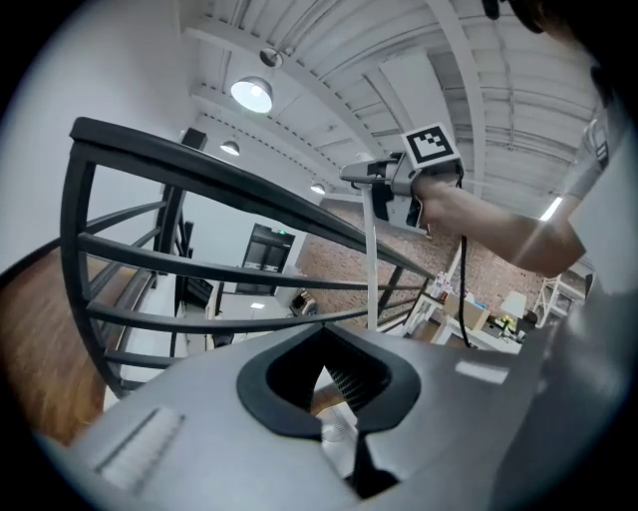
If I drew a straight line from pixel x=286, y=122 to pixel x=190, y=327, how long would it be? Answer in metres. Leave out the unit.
4.15
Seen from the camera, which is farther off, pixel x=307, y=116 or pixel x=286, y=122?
pixel x=286, y=122
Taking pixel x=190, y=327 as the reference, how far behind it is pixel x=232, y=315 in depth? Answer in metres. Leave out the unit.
4.42
